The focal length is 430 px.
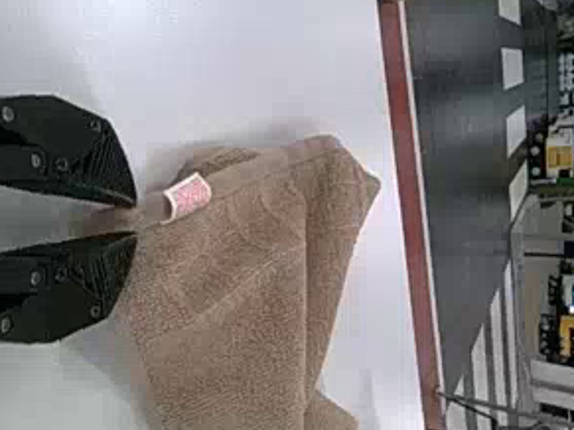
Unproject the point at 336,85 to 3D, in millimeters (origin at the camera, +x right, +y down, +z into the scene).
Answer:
(45, -119, 396)

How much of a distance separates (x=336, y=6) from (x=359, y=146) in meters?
0.132

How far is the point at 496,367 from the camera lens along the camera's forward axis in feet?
16.860

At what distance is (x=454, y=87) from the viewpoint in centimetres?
382.7

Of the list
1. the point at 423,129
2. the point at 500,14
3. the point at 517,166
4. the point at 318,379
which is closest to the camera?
the point at 318,379

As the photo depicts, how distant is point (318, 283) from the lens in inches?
12.85

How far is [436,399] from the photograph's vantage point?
3297 mm

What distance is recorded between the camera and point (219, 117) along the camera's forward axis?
0.911 feet

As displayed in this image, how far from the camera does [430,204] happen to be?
10.602 feet

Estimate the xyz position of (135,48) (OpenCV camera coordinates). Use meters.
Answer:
(-0.082, -0.090, 0.228)

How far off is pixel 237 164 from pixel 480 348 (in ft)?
16.160

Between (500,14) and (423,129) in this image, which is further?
(500,14)

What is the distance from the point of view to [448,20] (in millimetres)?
3683

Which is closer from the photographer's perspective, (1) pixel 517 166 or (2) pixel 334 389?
(2) pixel 334 389

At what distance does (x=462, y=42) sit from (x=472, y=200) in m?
1.533

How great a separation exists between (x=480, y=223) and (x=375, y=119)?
15.216ft

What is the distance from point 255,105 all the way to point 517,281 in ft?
22.804

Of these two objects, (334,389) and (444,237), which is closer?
(334,389)

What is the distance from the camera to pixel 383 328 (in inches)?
18.61

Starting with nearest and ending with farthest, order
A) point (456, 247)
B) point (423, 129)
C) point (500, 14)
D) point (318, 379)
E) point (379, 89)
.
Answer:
point (318, 379)
point (379, 89)
point (423, 129)
point (456, 247)
point (500, 14)

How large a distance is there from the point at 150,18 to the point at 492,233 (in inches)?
218.74

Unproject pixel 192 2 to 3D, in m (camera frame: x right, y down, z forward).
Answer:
(-0.058, -0.130, 0.261)

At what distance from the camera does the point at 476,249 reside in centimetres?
445.3
